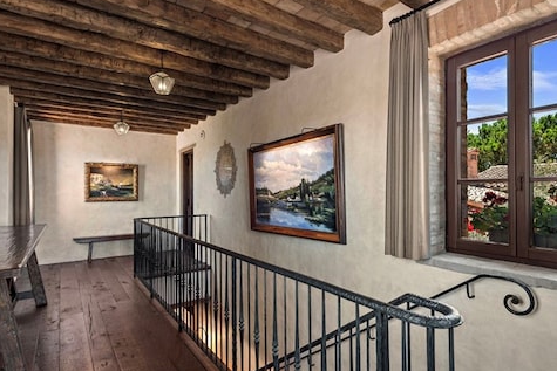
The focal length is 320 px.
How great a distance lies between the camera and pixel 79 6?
275 centimetres

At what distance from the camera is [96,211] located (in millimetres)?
6853

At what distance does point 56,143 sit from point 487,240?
7235 mm

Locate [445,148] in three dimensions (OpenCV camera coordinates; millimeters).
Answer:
(1284, -286, 2378)

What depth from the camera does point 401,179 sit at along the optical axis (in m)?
2.36

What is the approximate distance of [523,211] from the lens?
75.2 inches

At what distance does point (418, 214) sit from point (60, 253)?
6728 millimetres

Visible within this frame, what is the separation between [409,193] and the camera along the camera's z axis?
2.30 meters

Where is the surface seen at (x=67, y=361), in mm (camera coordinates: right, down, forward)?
(-1531, 1294, 2478)

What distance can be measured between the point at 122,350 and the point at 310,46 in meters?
3.15

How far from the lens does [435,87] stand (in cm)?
237

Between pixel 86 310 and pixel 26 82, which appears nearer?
pixel 86 310

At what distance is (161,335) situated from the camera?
9.46ft

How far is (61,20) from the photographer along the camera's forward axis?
274 centimetres

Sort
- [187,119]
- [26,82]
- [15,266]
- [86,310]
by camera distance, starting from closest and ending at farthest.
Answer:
1. [15,266]
2. [86,310]
3. [26,82]
4. [187,119]

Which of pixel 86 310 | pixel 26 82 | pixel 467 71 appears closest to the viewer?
pixel 467 71

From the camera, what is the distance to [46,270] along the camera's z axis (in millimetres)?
5761

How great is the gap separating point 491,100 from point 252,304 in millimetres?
3871

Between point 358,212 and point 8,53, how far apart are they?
385 centimetres

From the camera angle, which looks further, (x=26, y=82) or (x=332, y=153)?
(x=26, y=82)

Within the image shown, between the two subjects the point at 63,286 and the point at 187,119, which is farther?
the point at 187,119

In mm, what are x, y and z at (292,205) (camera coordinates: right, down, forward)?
(185, 243, 3847)

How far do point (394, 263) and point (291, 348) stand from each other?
6.54ft
